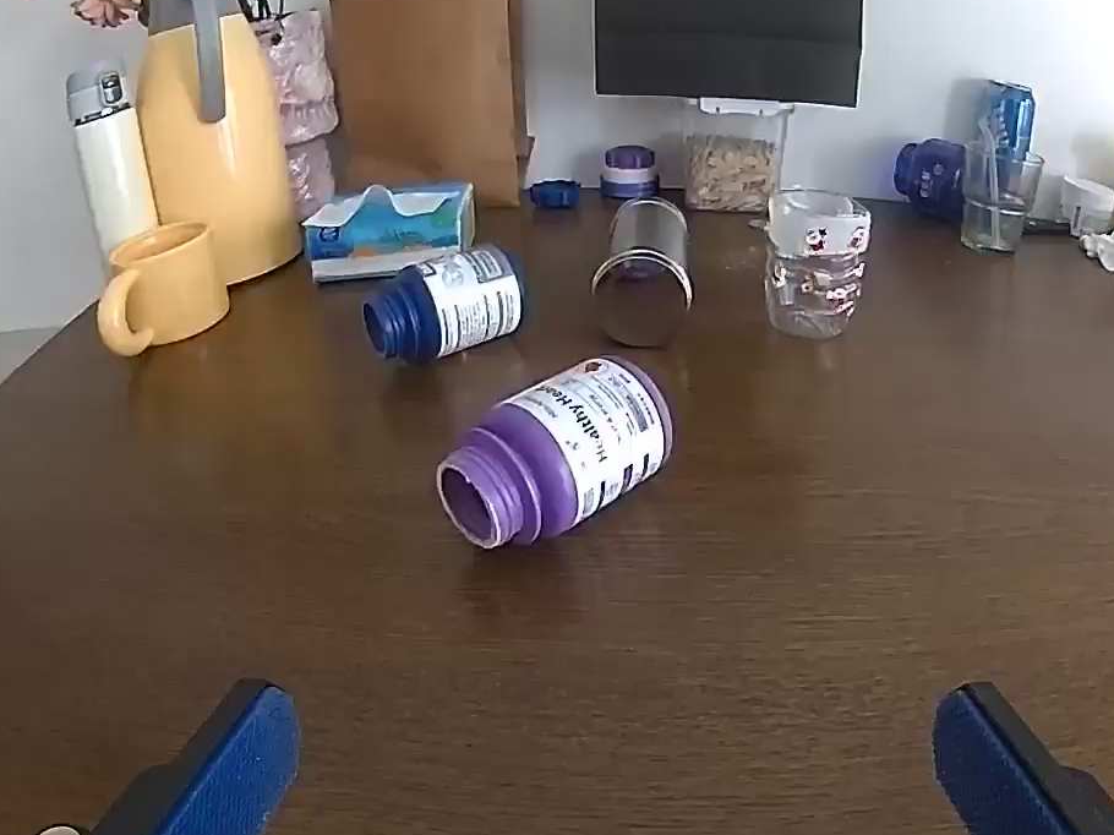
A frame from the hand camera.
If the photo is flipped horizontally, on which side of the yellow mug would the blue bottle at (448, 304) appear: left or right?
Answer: left
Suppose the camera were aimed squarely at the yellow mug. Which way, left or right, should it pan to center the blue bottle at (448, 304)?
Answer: right
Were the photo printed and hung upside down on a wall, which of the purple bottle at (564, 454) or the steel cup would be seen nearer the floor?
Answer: the steel cup
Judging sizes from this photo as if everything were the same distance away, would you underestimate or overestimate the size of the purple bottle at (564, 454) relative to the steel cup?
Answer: overestimate
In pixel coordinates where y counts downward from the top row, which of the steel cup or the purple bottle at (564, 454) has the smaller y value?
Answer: the steel cup
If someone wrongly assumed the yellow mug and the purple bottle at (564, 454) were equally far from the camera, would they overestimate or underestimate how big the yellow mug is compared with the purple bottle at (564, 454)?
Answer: underestimate
